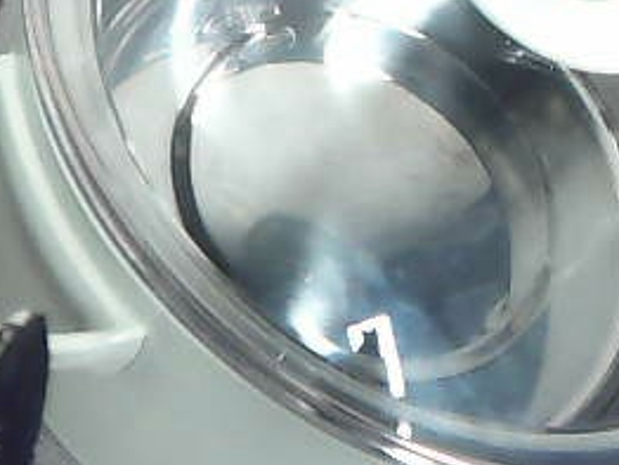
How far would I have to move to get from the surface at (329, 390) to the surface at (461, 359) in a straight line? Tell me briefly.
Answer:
Roughly 15.5 cm in a straight line.
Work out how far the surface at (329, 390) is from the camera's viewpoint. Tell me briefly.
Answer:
21.5 cm, roughly.
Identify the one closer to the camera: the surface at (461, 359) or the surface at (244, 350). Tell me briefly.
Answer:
Closer: the surface at (244, 350)
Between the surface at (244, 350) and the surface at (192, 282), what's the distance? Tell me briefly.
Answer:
About 1.7 cm apart.
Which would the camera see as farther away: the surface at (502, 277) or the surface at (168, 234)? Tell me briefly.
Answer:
The surface at (502, 277) is farther.
